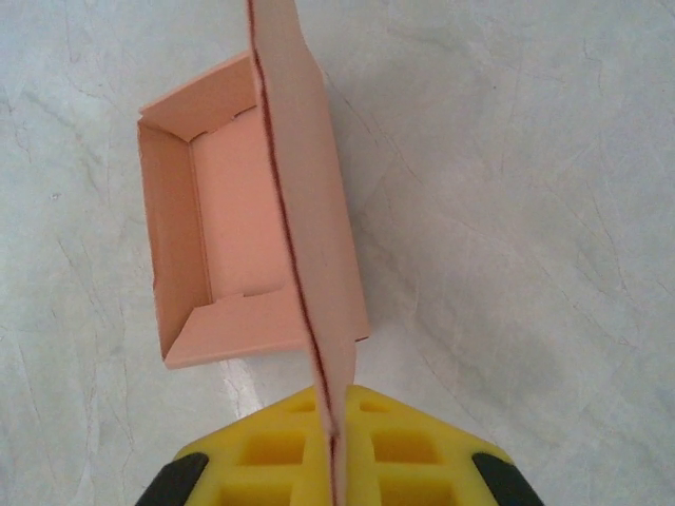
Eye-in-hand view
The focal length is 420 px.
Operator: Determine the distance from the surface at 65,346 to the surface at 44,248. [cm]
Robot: 7.5 cm
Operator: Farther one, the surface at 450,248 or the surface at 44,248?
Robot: The surface at 44,248
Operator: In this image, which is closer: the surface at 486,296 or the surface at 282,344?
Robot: The surface at 282,344
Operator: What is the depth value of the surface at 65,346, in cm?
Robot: 29.0 cm
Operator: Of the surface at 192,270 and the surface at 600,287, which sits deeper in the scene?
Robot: The surface at 192,270
